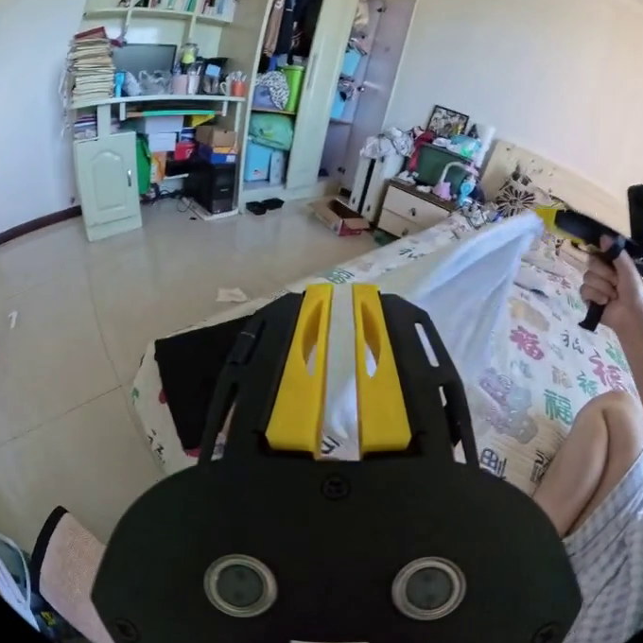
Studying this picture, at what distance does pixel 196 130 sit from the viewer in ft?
4.566

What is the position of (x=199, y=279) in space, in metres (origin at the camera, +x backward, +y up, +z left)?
(-1.165, 0.181, 0.573)

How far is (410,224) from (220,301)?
120.9 centimetres

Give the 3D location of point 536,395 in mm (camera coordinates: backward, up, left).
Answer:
(-426, -172, -432)

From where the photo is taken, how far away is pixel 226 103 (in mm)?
1220

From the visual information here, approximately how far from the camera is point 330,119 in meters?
1.828

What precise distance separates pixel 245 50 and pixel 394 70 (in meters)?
1.226

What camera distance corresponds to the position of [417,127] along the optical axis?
4.585 ft

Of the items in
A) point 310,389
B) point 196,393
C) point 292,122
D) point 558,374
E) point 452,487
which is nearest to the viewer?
point 452,487

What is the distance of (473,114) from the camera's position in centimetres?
128.4

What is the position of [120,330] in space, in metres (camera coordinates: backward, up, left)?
(-0.873, -0.064, 0.781)

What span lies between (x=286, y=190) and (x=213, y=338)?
1.894m

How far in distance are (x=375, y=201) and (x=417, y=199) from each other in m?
0.331

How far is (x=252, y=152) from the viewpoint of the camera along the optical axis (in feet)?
5.326

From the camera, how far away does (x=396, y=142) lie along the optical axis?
1.391 metres

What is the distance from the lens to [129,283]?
105.0 centimetres

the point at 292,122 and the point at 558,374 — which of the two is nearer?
the point at 558,374

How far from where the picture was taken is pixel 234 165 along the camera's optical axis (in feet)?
4.826

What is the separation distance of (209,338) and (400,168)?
5.735 ft

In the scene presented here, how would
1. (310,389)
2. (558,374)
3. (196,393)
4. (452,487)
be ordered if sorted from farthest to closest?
1. (558,374)
2. (196,393)
3. (310,389)
4. (452,487)

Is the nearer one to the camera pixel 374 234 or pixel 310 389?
pixel 310 389

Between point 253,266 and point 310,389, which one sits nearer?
point 310,389

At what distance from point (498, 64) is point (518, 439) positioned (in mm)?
2190
